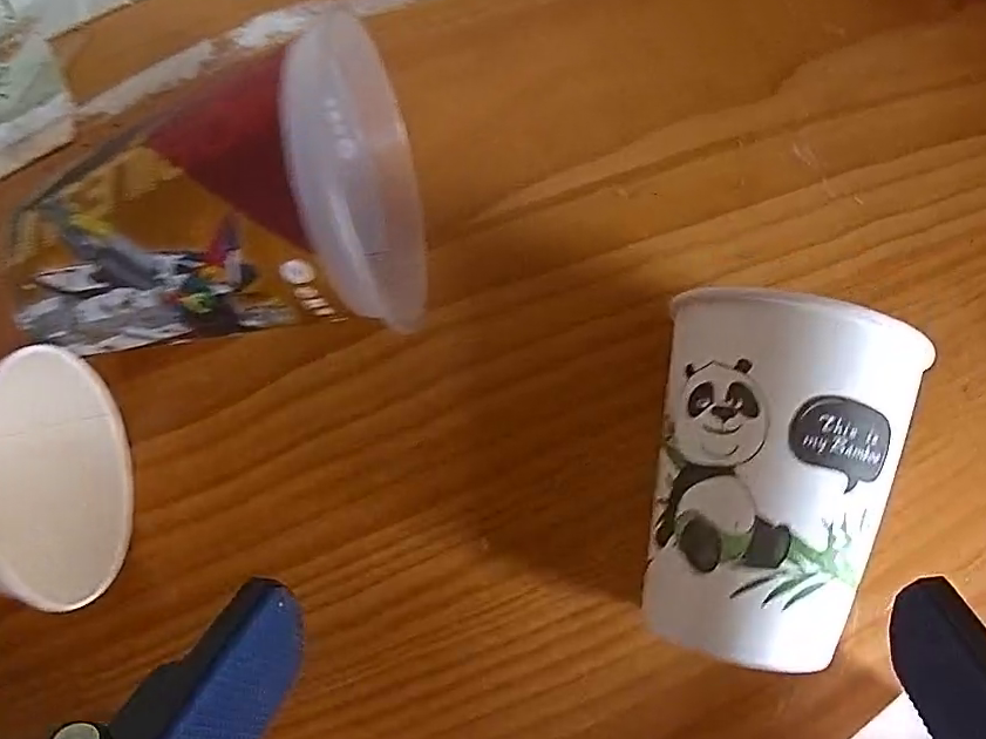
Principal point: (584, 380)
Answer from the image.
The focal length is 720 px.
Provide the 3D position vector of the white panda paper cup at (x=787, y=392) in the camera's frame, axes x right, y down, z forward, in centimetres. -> (4.3, 0.3, 15.5)
